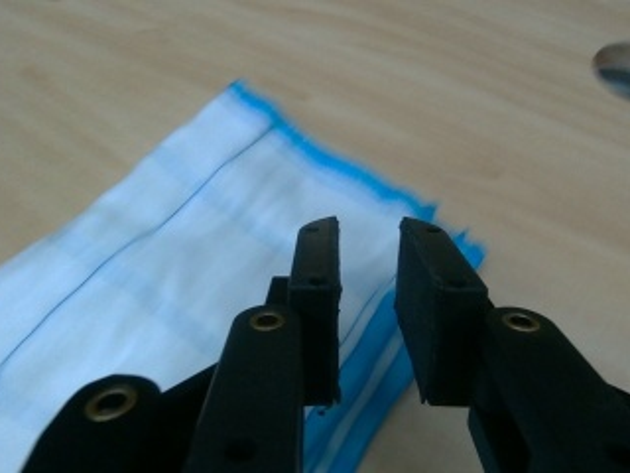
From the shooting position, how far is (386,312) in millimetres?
155

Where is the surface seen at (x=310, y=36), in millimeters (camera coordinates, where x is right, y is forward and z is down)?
(-3, 238, -112)

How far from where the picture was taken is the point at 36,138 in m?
0.206

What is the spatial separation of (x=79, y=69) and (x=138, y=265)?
0.130 m

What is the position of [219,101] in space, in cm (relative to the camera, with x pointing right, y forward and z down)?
(-4.7, 21.3, -6.7)

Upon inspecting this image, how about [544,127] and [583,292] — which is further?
[544,127]

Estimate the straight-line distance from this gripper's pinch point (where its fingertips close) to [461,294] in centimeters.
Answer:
4.1

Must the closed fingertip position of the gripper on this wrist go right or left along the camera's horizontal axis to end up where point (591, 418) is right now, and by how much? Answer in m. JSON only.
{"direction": "right", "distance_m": 0.022}

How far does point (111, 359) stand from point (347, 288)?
0.286 ft

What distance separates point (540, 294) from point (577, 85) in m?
0.123

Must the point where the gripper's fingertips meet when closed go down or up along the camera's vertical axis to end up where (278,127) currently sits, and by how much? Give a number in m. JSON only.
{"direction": "up", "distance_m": 0.058}

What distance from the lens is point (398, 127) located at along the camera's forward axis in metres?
0.201

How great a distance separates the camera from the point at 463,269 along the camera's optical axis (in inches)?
3.11

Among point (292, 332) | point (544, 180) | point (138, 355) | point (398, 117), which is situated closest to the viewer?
point (292, 332)

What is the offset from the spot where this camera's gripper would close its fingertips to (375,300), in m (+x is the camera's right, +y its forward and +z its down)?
(0.010, 0.045, 0.017)

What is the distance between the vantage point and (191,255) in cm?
17.0

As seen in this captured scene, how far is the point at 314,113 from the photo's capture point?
208mm

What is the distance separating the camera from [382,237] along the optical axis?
0.562 feet

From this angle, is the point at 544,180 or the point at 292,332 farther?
the point at 544,180

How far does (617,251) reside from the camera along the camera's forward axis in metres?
0.164

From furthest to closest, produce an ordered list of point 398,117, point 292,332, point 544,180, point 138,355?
point 398,117, point 544,180, point 138,355, point 292,332

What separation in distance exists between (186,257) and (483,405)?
127 millimetres

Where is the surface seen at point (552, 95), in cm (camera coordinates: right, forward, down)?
(11.8, 20.9, -7.0)

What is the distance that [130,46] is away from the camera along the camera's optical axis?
9.41 inches

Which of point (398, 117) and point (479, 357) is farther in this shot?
point (398, 117)

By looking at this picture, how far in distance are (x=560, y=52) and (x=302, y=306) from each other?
23.1 cm

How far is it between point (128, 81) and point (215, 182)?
86 mm
